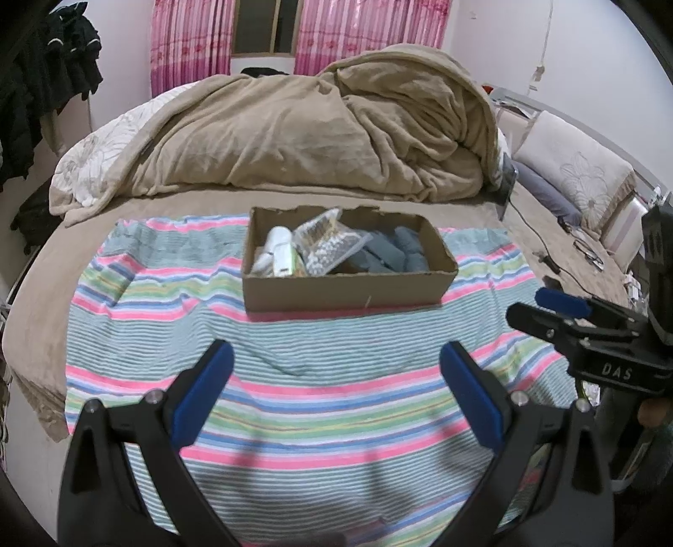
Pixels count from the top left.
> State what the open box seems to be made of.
The open box seems to be made of brown cardboard.
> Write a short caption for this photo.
Robot grippers facing a box on a bed
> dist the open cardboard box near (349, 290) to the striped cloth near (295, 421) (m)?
roughly 0.149 meters
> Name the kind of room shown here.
A bedroom
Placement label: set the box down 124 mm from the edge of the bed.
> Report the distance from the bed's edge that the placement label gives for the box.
The label gives 124 mm.
